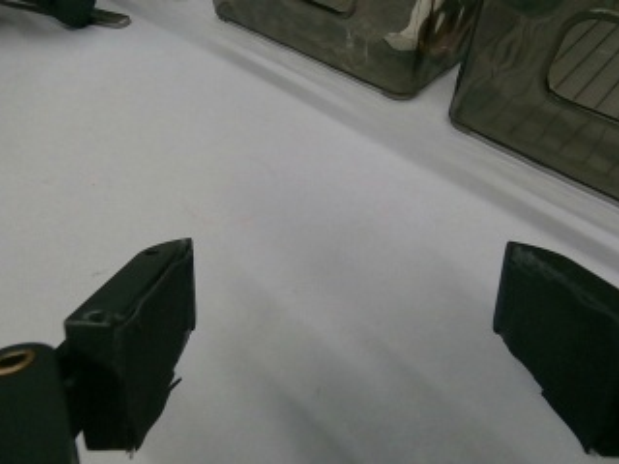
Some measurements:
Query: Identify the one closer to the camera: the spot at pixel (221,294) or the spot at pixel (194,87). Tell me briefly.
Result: Closer: the spot at pixel (221,294)
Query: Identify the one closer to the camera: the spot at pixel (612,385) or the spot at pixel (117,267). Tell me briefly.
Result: Closer: the spot at pixel (612,385)
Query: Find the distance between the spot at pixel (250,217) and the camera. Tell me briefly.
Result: It's 16.5 centimeters away.
